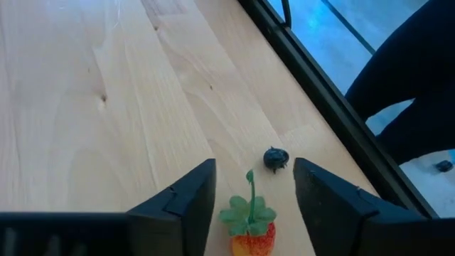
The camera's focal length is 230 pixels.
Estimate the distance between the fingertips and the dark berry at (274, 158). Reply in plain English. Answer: The dark berry at (274, 158) is located 34 millimetres from the end effector's fingertips.
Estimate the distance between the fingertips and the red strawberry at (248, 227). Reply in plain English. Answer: The red strawberry at (248, 227) is located 26 millimetres from the end effector's fingertips.
